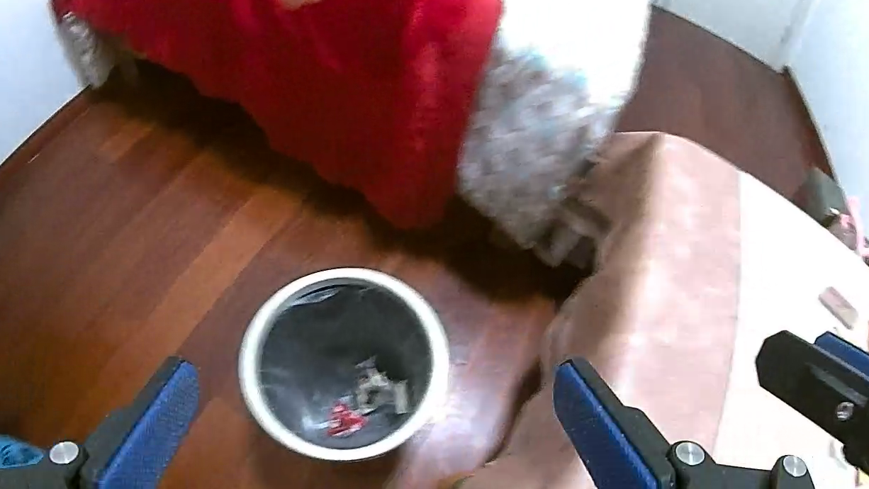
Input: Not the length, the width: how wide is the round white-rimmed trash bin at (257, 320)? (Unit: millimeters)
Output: 259 mm
